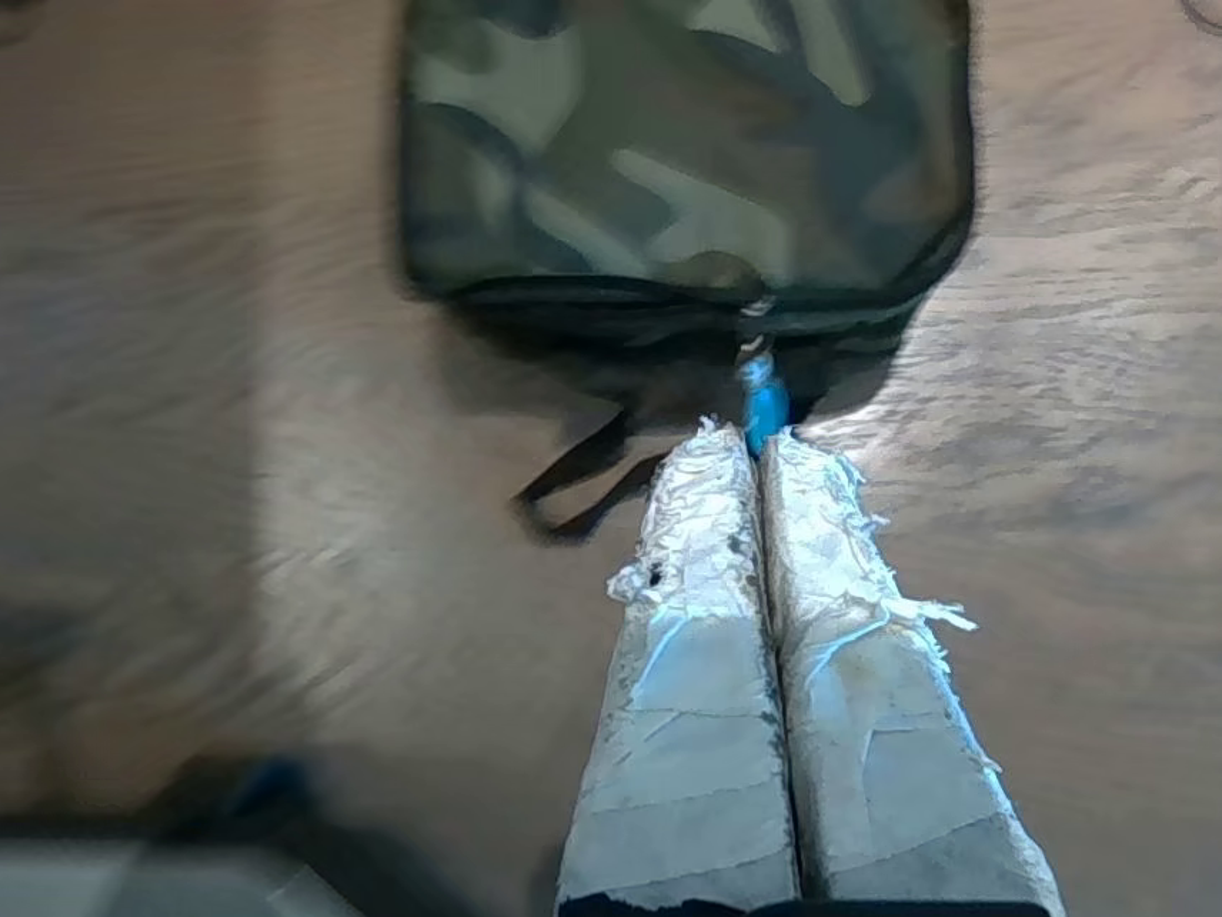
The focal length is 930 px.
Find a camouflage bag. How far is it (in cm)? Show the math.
Position in the image: (685, 143)
Endpoints: (403, 271), (948, 271)
Size in pixels = 948 - 403 = 545 px
Actual size ≈ 29.0 cm
Depth = focal length · actual size / size in pixels = 930 · 29.0 / 545 = 49.5 cm
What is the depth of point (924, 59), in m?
0.488
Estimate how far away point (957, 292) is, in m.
0.645
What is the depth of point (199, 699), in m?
0.676
